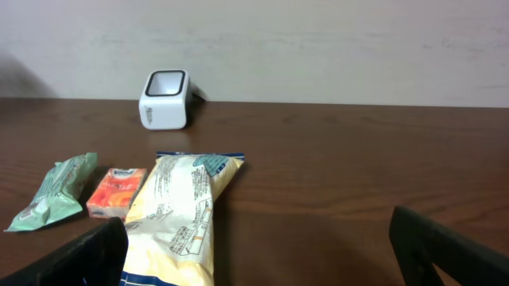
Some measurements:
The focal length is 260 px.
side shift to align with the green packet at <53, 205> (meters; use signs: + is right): -0.231
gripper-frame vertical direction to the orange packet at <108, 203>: down
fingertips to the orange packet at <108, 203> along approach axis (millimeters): 168
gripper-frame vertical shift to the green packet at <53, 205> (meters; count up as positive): -0.119
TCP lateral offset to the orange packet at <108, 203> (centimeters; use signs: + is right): -16.8
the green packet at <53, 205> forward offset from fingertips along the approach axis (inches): 6.5
